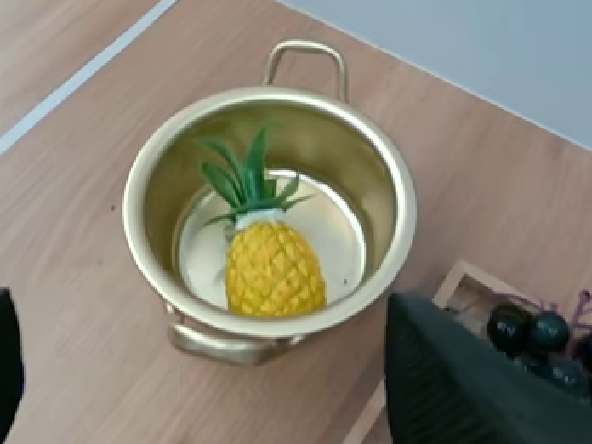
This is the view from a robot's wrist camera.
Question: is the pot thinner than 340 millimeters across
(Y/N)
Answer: Y

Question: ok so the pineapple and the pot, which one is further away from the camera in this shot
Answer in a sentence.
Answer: Of the pineapple and the pot, the more remote from the camera is the pot.

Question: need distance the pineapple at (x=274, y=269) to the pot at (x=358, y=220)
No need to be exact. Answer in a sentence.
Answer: A straight line from the pineapple at (x=274, y=269) to the pot at (x=358, y=220) would be 94 millimeters long.

